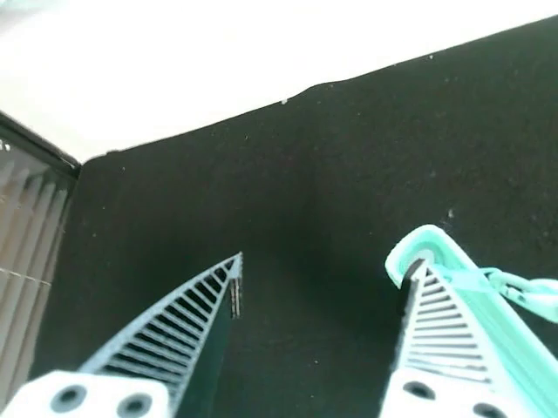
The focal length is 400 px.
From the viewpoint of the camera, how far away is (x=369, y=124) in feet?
1.341

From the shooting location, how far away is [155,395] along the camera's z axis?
0.236ft

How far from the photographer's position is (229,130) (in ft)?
1.539

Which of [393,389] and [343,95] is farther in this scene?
[343,95]

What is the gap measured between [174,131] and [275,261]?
0.224 meters

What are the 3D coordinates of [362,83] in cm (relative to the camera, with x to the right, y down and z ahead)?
(10.0, -12.9, 42.7)

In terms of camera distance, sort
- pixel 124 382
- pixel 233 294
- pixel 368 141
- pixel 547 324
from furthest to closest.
pixel 368 141
pixel 547 324
pixel 233 294
pixel 124 382

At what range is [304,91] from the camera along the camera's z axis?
1.478 feet

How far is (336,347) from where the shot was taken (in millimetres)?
345

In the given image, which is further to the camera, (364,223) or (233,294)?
(364,223)

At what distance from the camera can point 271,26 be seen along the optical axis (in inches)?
15.87

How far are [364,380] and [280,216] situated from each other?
16.8 centimetres

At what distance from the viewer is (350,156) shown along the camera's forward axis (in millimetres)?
404

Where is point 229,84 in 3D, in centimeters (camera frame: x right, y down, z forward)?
(-4.7, -14.1, 46.9)

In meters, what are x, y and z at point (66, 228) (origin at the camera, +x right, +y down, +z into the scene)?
(-0.257, 0.032, 0.505)

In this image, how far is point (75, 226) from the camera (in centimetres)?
50.0

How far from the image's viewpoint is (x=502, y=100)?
37.2 centimetres

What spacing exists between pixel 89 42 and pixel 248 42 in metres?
0.163

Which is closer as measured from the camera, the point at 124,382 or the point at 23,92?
the point at 124,382

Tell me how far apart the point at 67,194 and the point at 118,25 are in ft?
0.826

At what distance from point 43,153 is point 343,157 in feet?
1.318

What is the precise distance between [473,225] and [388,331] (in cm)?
11.7

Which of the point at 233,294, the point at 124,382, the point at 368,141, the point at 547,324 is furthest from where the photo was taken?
the point at 368,141
